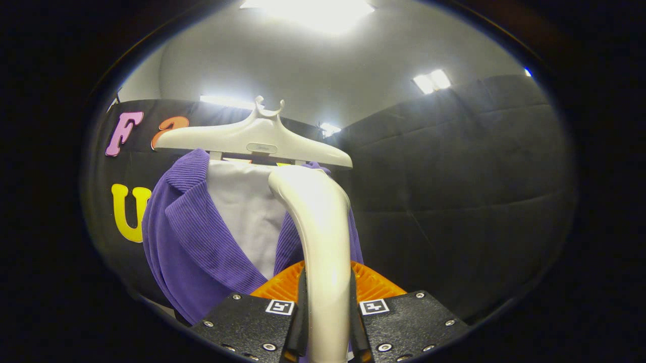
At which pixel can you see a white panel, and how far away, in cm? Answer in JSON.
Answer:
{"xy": [247, 212], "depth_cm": 20.2}

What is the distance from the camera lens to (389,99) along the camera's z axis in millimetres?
2104

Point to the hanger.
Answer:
(255, 138)

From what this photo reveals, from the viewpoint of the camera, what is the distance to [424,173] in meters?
0.57

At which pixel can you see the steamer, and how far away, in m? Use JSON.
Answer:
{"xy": [318, 237], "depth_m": 0.112}

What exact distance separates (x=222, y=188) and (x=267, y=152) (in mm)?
97

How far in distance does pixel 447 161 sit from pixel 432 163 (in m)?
0.06

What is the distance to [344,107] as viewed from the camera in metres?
2.45

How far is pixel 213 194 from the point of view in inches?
6.87

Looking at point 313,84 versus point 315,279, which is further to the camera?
point 313,84

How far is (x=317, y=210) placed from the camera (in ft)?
0.40

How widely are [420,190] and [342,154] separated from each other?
0.40 metres

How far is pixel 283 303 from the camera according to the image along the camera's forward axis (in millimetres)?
61

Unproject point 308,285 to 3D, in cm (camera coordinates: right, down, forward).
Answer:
(-1.3, 7.6, 9.4)

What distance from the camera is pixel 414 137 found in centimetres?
62.0

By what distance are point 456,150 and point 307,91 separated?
225.1 centimetres

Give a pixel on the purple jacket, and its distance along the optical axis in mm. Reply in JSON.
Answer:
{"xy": [194, 237], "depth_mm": 130}

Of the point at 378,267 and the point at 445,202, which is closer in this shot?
the point at 445,202

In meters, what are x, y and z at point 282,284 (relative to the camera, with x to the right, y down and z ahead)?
(-0.029, 0.072, 0.088)

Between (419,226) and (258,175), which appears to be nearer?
(258,175)

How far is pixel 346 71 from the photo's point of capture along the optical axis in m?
1.58
